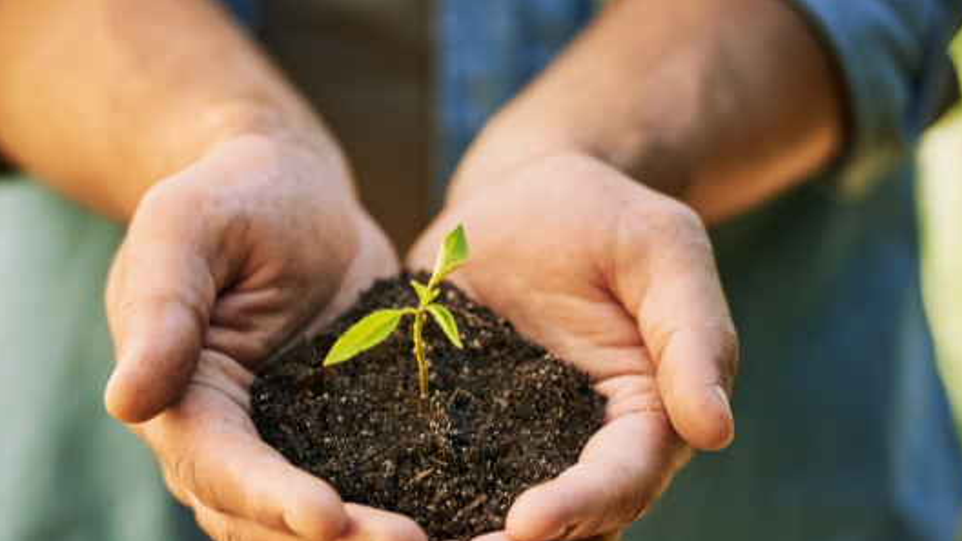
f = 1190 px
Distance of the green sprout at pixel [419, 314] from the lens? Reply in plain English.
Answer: In this image, the depth of the green sprout at pixel [419, 314] is roughly 342 millimeters.
